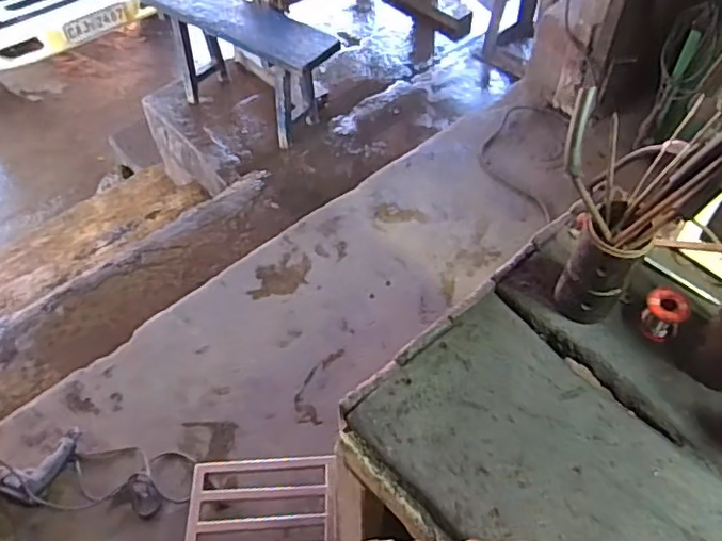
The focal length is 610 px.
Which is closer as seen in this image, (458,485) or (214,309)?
(458,485)

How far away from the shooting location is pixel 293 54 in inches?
94.19

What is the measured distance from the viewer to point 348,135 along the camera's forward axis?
2.872m

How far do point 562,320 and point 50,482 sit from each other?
4.548 ft

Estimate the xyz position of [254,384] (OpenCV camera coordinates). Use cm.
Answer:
(-29.9, 32.7, 176.9)

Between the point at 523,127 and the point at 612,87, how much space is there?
0.377 m

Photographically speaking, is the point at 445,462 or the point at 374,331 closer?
the point at 445,462

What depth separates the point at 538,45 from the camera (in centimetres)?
260.2

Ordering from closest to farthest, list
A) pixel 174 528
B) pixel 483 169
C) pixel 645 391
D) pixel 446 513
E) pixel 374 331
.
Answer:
1. pixel 446 513
2. pixel 645 391
3. pixel 174 528
4. pixel 374 331
5. pixel 483 169

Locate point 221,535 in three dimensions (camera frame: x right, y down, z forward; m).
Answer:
(-0.299, 0.575, 1.349)

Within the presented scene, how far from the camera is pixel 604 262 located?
714 mm

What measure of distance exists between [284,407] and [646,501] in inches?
45.42

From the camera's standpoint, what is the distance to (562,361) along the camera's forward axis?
2.654 ft

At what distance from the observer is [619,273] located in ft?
2.347

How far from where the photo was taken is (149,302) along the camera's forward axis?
7.573 ft

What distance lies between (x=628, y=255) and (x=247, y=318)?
1406mm

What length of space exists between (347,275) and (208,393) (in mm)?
569

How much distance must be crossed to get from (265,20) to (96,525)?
79.08 inches

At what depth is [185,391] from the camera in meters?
1.768

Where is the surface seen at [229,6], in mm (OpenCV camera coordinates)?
(-556, -1132, 2690)

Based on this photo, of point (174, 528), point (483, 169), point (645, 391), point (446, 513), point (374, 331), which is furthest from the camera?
point (483, 169)

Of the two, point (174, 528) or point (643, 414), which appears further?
point (174, 528)

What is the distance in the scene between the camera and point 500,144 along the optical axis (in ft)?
8.009
